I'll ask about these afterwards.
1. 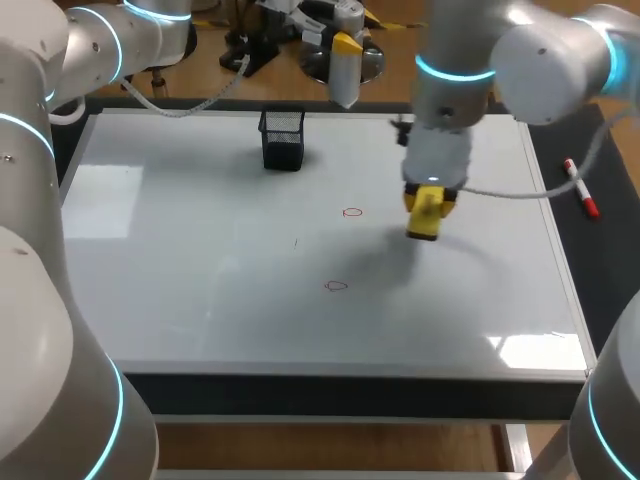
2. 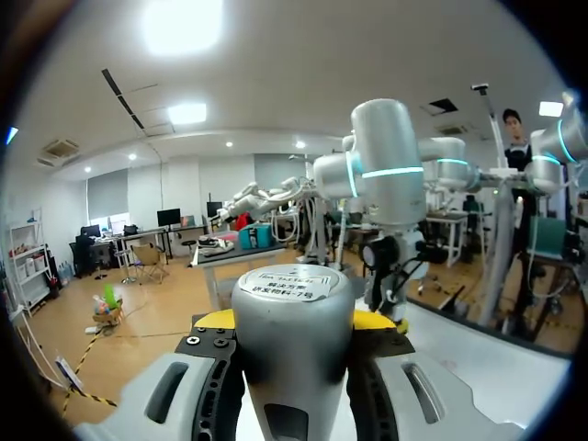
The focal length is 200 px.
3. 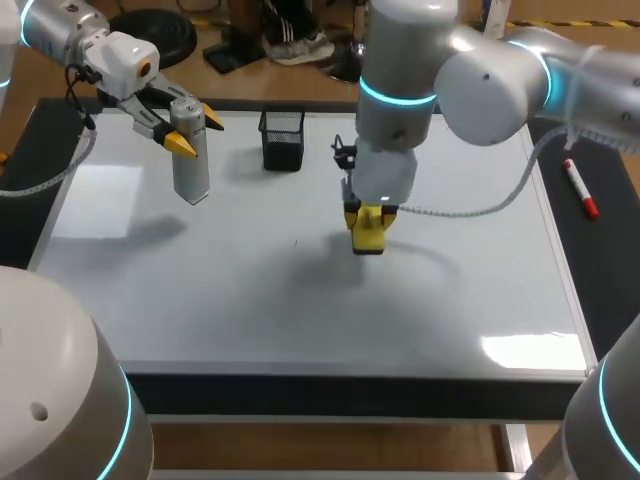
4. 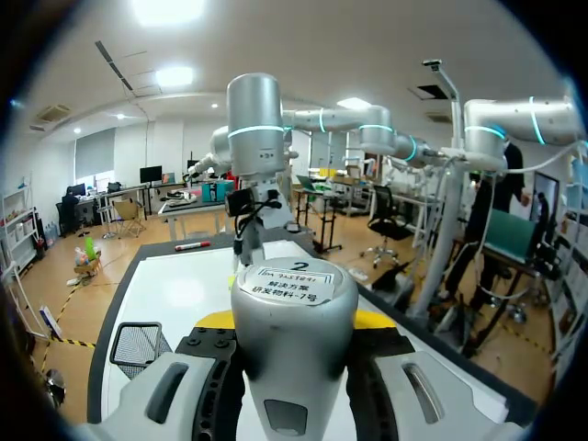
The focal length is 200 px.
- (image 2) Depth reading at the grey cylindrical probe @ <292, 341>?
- 0.06m
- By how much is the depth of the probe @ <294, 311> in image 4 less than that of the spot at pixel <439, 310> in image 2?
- 0.38m
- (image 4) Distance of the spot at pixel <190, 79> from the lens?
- 2.09m
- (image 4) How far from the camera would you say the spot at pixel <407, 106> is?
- 3.00m
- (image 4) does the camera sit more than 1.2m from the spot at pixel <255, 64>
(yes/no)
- yes
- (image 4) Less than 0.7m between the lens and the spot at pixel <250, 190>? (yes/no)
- yes
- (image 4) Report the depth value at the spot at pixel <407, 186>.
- 3.60m
